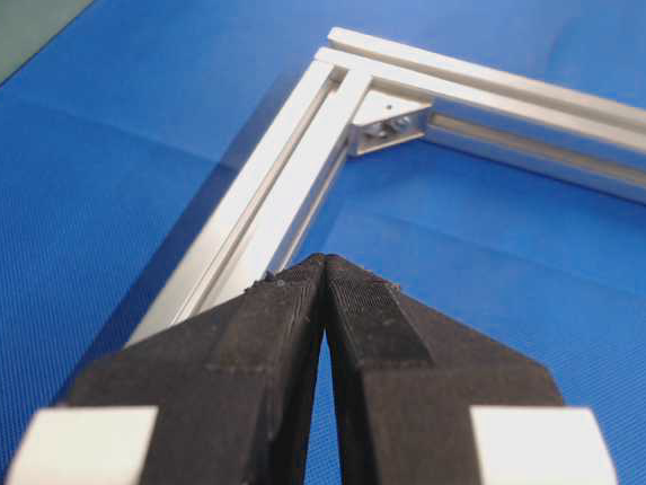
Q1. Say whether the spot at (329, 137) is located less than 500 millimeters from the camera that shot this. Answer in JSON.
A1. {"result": true}

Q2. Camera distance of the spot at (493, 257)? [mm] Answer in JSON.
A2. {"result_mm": 297}

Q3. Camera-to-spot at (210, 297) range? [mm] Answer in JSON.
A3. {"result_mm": 251}

